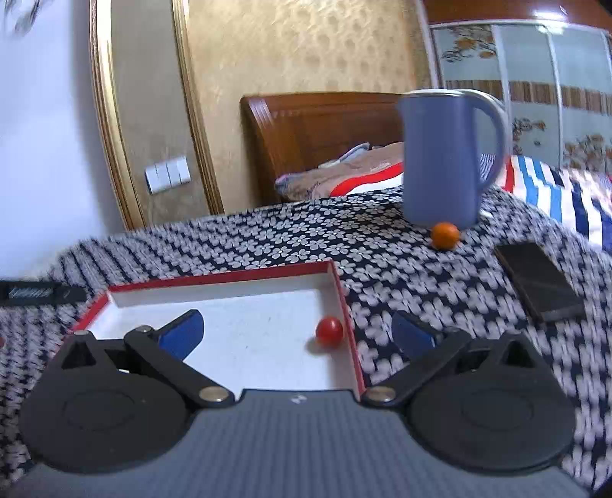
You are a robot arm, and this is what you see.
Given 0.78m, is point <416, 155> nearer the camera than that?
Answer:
Yes
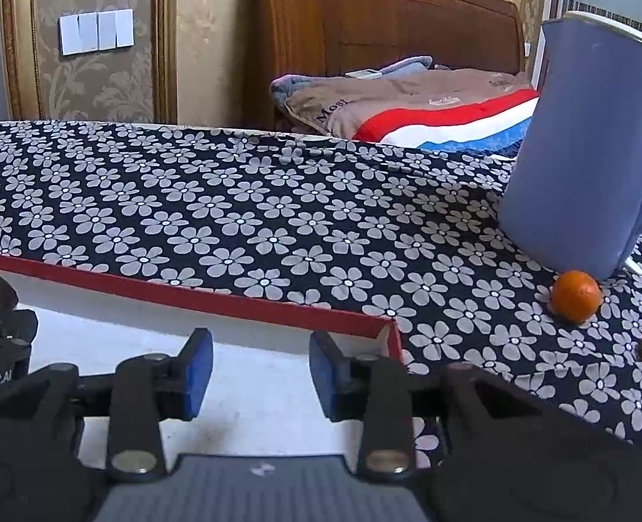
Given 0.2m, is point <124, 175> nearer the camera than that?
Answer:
No
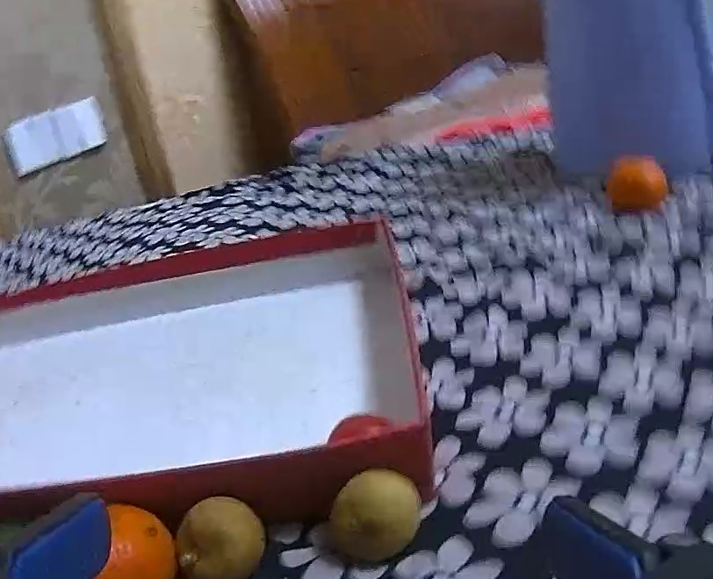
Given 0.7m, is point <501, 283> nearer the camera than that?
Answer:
Yes
